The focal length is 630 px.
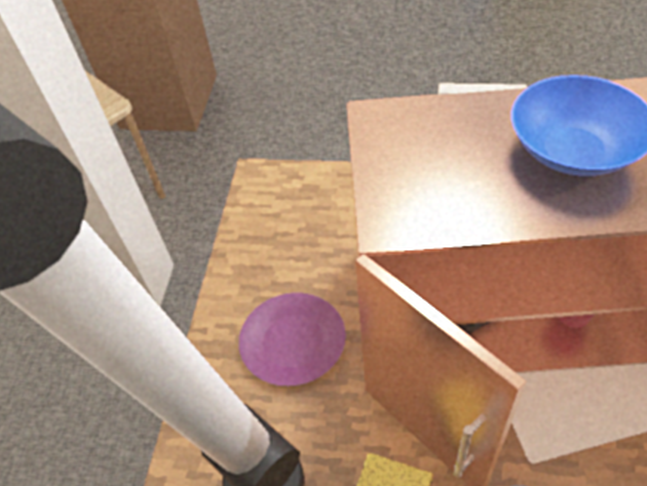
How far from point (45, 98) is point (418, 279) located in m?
1.074

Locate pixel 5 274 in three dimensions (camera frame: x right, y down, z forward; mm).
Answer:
(-181, 18, 364)

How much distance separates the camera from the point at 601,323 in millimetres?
1082

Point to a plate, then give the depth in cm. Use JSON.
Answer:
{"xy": [292, 338], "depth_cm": 112.5}

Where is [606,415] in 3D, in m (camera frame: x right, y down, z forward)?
(0.458, 0.279, 0.983)

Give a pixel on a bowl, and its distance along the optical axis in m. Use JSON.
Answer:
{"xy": [584, 125], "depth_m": 0.879}

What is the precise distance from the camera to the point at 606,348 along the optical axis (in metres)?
1.050

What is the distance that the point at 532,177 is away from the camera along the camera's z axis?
0.832m

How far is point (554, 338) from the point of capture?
3.518ft

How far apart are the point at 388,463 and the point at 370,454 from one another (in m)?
0.031

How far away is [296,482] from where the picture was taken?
3.050ft

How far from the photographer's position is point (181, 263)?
2.372 meters

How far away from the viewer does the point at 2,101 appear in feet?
5.137

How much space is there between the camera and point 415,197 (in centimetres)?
82.6
